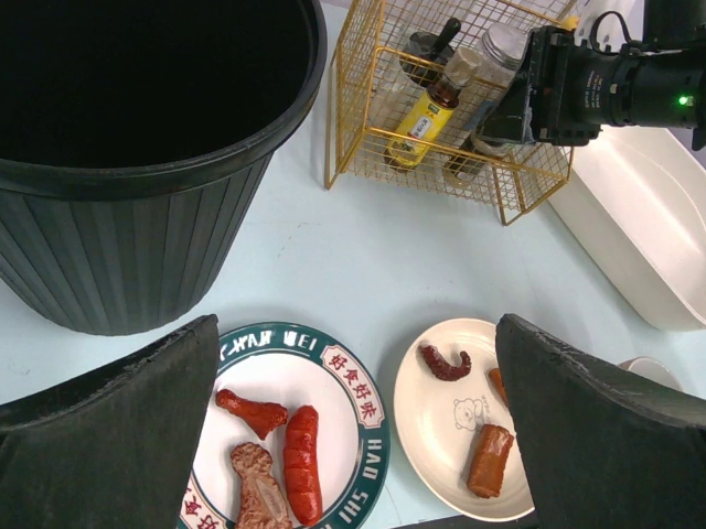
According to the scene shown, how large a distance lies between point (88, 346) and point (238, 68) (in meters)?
0.258

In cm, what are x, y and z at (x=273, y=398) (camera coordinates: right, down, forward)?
(-7.2, 12.0, 42.7)

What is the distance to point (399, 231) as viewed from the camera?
56.8cm

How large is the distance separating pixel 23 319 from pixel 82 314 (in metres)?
0.084

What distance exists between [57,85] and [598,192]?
2.368 ft

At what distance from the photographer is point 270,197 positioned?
526 millimetres

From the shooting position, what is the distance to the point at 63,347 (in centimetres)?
39.2

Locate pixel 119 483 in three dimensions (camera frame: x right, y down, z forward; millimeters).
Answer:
(-43, 40, 88)

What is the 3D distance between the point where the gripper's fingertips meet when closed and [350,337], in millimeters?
342

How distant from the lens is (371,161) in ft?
1.934

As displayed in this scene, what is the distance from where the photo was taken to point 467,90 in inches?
19.86

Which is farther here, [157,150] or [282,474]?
[157,150]

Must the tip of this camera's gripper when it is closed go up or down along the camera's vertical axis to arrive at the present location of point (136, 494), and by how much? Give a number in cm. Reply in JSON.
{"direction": "down", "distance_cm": 2.6}

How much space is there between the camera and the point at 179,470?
0.116 m

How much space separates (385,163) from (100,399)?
547mm

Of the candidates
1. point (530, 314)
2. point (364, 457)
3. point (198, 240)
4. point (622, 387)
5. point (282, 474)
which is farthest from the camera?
point (530, 314)

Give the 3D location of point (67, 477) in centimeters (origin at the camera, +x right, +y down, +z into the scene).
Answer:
(-4.4, 3.3, 7.3)

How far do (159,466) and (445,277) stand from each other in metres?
0.483

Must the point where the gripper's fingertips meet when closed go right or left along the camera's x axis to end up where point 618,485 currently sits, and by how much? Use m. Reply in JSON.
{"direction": "right", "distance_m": 0.043}

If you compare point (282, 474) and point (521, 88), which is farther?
point (521, 88)

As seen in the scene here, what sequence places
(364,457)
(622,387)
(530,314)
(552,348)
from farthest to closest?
(530,314) > (364,457) > (552,348) > (622,387)

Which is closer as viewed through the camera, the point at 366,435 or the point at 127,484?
the point at 127,484

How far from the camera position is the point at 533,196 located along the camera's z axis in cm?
67.4

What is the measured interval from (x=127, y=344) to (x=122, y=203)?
0.790ft

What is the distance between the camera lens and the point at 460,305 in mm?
553

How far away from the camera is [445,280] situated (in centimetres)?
56.0

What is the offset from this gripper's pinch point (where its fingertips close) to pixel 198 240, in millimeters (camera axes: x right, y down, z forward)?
(-95, -34, 141)
